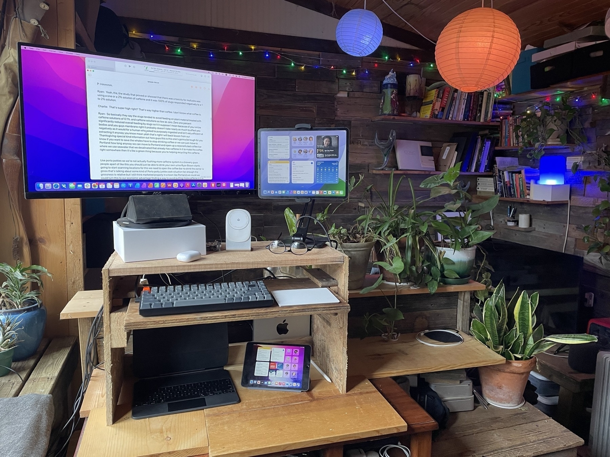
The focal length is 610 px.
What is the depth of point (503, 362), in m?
1.803
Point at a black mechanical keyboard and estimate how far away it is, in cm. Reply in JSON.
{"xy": [204, 298], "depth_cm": 149.3}
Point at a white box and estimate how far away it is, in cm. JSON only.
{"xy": [157, 242], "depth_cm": 148.6}
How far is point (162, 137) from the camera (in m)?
1.605
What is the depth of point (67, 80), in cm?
149.8
